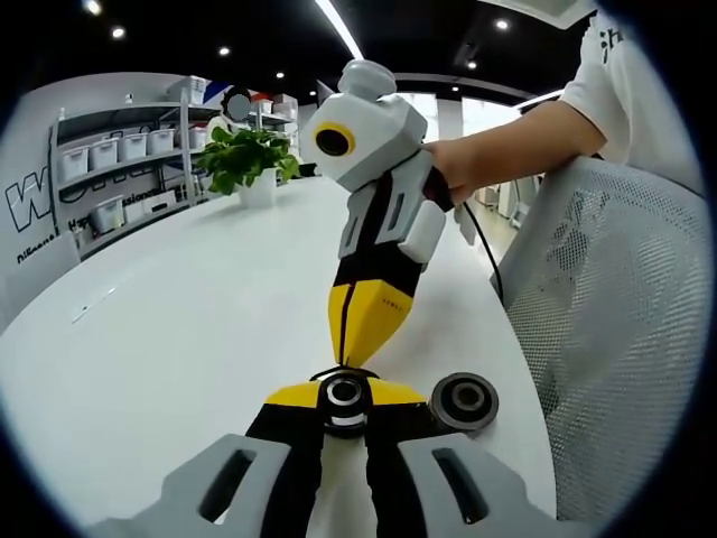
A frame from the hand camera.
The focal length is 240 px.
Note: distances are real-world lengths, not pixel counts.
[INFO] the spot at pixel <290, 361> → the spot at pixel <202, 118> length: 3345 millimeters
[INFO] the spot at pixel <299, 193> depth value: 932 millimeters
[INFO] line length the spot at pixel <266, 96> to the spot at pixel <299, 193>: 3885 millimeters
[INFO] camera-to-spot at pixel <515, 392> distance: 121 millimeters
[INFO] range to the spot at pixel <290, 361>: 165 millimeters
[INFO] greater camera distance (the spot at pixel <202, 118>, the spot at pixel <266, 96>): the spot at pixel <266, 96>
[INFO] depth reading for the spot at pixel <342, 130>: 131 millimeters
